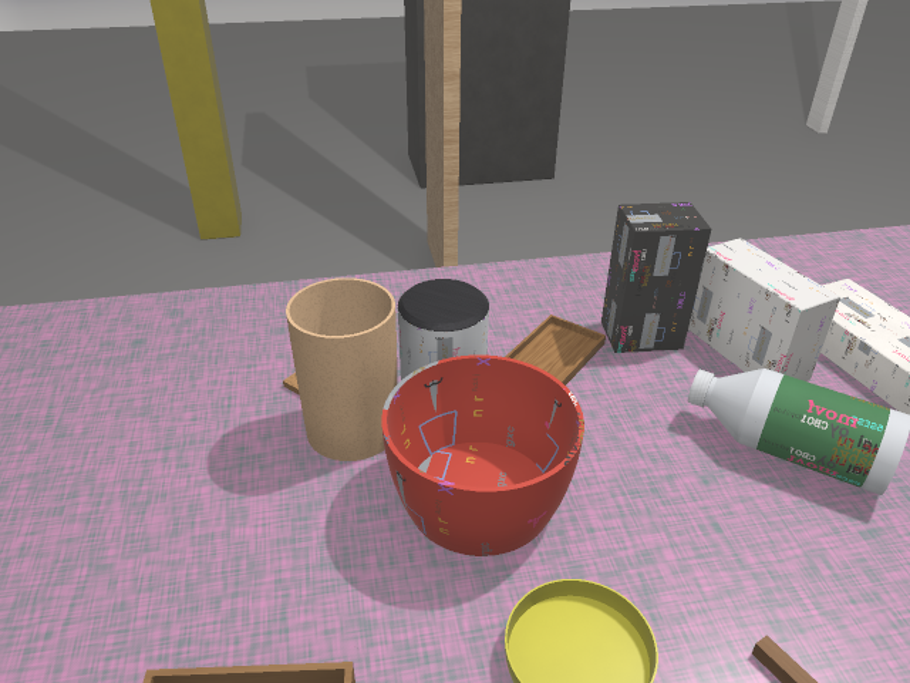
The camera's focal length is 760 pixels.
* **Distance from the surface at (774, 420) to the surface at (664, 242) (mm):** 180
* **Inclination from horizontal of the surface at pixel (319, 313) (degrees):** 89
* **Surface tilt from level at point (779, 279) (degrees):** 0
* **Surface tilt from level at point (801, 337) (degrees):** 90
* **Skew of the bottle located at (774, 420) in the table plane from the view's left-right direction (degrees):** 31
